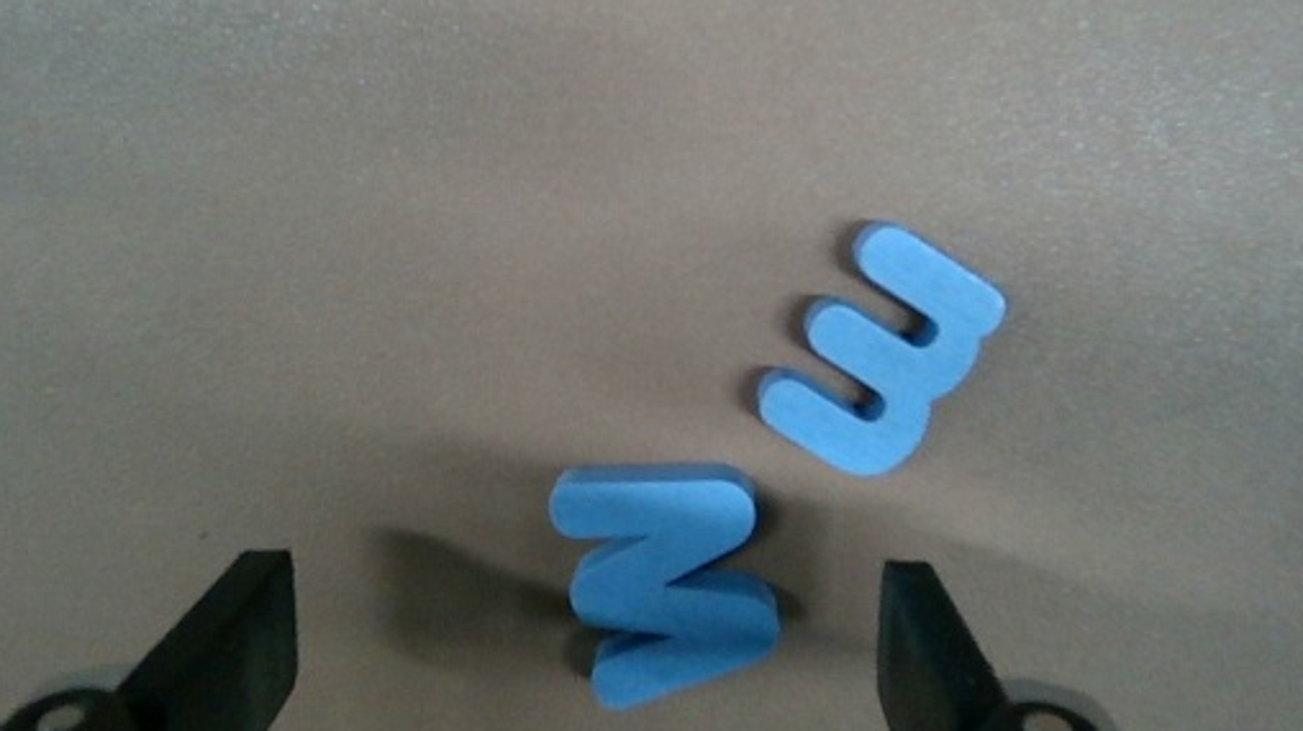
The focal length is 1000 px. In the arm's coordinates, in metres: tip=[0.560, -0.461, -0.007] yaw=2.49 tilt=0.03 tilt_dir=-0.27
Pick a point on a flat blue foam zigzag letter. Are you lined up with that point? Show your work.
Flat blue foam zigzag letter: at (663, 586)
Where the gripper would land: (589, 607)
Offset right in the image ≈ 0.013 m
Offset up in the image ≈ 0.006 m
Image right, in the arm's axes = (cos(yaw), sin(yaw)) = (cos(2.49), sin(2.49)) = (-0.795, 0.606)
Image up, in the arm's axes = (-sin(yaw), cos(yaw)) = (-0.606, -0.795)
Move = offset right × image right + offset up × image up = 0.013 × (-0.795, 0.606) + 0.006 × (-0.606, -0.795) = (-0.014, 0.003) m
New position = tip + move = (0.560, -0.461) + (-0.014, 0.003) = (0.546, -0.458) m
Distance to move = √((-0.014)² + 0.003²) = 0.014 m
Lined up (within 0.02 m)? 0.014 < 0.02, so yes
